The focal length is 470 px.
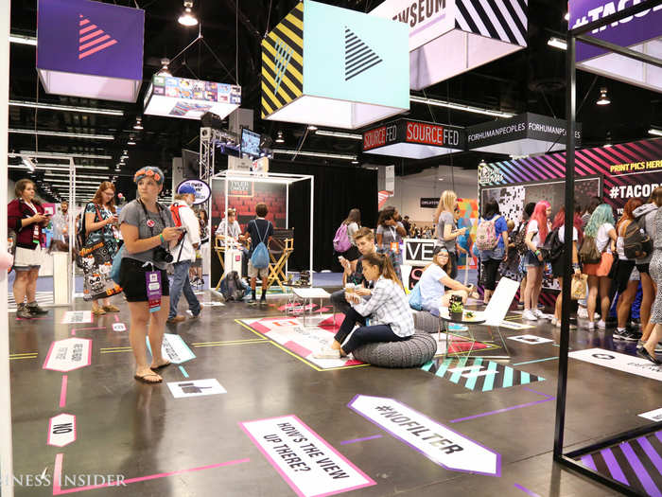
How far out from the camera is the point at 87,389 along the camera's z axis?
3545mm

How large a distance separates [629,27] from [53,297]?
26.9 ft

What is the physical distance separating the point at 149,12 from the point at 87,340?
21.1 feet

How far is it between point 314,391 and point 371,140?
4.77 metres

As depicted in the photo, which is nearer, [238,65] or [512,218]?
[512,218]

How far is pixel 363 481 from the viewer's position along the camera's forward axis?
2277mm

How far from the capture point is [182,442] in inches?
106

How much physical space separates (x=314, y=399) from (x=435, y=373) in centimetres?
125

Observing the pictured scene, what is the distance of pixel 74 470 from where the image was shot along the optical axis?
7.62 feet

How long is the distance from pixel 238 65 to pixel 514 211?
703 centimetres

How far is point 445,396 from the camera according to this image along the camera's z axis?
3535 mm

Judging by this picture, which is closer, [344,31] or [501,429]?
[501,429]

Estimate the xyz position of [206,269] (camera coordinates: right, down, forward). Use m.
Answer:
(-3.49, 0.58, 13.25)

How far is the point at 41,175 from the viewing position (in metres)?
23.4

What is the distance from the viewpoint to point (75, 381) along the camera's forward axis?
3721 millimetres

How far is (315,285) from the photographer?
11000 mm

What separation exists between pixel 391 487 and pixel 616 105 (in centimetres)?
1215

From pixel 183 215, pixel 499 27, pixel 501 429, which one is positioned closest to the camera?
pixel 501 429

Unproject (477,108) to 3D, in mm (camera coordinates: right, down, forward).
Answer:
(3842, -3680, 12414)

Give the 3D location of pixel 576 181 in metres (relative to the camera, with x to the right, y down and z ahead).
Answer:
(3.94, -1.08, 7.58)

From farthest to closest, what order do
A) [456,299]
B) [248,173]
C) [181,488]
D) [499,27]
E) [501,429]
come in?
[248,173]
[456,299]
[499,27]
[501,429]
[181,488]

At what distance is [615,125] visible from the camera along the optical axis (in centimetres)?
1153

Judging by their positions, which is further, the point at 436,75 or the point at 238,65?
the point at 238,65
